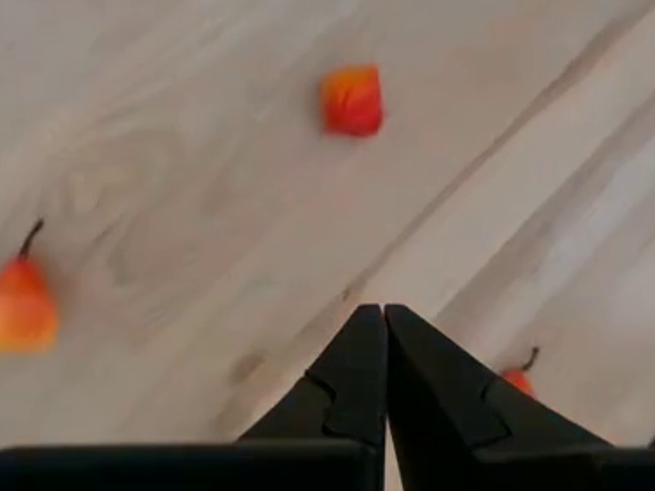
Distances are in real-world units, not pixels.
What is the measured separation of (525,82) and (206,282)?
185 millimetres

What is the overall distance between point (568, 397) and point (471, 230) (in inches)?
5.01

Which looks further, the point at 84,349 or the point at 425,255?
the point at 425,255

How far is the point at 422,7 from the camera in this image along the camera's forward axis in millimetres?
254

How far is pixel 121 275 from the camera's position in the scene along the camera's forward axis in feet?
0.755

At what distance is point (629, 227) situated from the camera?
325 mm

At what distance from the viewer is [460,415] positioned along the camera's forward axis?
0.065 meters

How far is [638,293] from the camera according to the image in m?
0.337

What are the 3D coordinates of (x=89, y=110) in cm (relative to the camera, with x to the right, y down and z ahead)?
(-9.1, -5.2, 21.4)

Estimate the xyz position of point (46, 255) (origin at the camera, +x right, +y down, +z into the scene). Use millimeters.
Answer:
(-109, 4, 218)

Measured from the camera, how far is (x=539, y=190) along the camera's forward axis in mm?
297

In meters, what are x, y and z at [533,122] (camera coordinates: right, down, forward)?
(0.106, -0.063, 0.287)

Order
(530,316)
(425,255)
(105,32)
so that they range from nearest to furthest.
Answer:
(105,32)
(425,255)
(530,316)

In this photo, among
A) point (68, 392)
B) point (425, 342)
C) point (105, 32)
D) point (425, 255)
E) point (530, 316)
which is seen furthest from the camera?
point (530, 316)

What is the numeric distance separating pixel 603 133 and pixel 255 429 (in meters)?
0.301

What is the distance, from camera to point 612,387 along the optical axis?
34.4cm

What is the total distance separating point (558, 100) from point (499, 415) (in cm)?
26.4

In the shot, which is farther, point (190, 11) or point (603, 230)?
point (603, 230)

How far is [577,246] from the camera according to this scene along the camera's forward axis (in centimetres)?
31.3

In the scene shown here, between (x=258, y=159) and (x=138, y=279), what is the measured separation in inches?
2.78

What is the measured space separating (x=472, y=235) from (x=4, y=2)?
22.6 cm

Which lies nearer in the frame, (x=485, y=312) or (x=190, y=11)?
(x=190, y=11)

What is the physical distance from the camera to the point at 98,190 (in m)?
0.220
